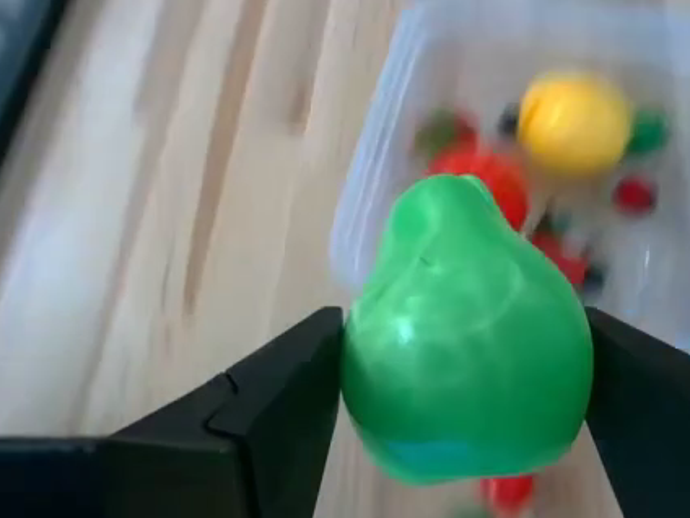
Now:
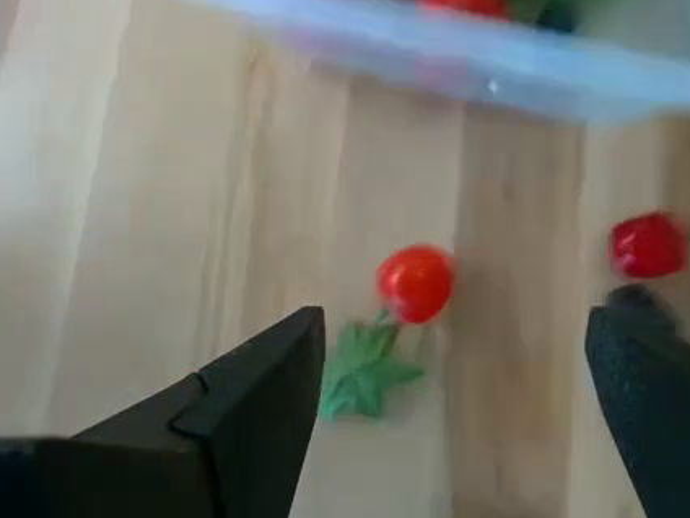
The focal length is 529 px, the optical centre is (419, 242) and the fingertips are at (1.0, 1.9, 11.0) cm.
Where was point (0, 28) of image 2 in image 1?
[191, 282]
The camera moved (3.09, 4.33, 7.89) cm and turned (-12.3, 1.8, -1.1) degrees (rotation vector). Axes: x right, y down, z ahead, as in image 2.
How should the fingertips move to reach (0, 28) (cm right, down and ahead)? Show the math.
In image 1: (191, 282)
Lens distortion: small
Without the rotation = (191, 282) rotated by (12.3, -1.8, 1.1) degrees = (169, 163)
Shift in x = 169 - 0 = 169 px
Pixels from centre = 169 - 419 = -250 px
Depth = (focal length * move right - pixels from centre * move ahead) / shift = (529 * 3.09 - (-250) * 7.89) / 169 = (1634.61 - (-1972.5)) / 169 = 3607.11 / 169 = 21.3 cm
Right of the camera ~ -17.1 cm
Down from the camera ~ -8.8 cm
From the fingertips = (right, down, depth) - fingertips = (-17.1, -8.8, 21.3) - (1.0, 1.9, 11.0) = (-18.1, -10.7, 10.3) cm
Between the fingers? no
